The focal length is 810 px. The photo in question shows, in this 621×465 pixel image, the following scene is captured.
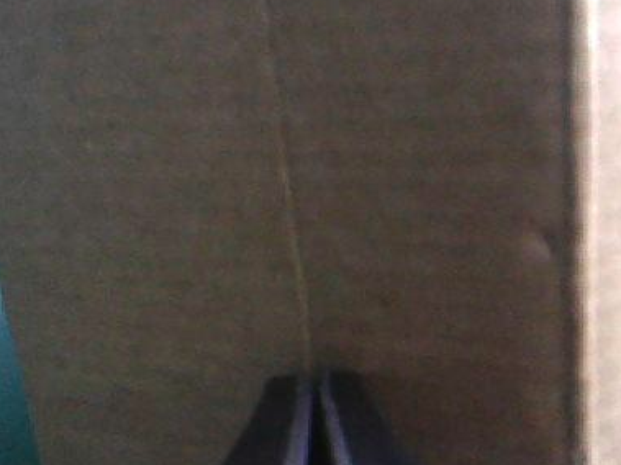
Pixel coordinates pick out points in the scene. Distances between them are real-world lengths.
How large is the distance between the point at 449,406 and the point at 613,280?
0.087 feet

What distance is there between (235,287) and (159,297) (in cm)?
1.5

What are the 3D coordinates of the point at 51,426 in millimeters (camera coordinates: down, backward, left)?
(36, -150, 48)

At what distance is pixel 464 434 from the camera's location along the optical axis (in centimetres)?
10.8

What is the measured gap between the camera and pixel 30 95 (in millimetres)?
126

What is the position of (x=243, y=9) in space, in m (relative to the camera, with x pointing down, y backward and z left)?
(-0.029, -0.104, 0.009)

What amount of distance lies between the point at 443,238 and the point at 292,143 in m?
0.02

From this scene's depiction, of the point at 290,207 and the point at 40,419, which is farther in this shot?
the point at 40,419

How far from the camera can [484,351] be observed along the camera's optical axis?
103 millimetres

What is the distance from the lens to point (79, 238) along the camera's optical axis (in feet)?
0.43

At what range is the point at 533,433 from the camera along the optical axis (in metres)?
0.10

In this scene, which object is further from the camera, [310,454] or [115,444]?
[115,444]

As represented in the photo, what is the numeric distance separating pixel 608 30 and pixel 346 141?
0.03 metres

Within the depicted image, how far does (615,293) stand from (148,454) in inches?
3.24

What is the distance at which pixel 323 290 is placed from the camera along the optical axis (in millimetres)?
112

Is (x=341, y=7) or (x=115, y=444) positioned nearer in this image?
(x=341, y=7)

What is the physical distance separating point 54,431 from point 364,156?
8.6cm

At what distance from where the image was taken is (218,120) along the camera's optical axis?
4.36 inches

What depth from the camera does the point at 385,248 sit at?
0.10 metres

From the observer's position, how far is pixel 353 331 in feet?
0.37

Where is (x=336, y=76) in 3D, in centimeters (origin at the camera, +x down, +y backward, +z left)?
(-1.9, -10.0, -0.3)
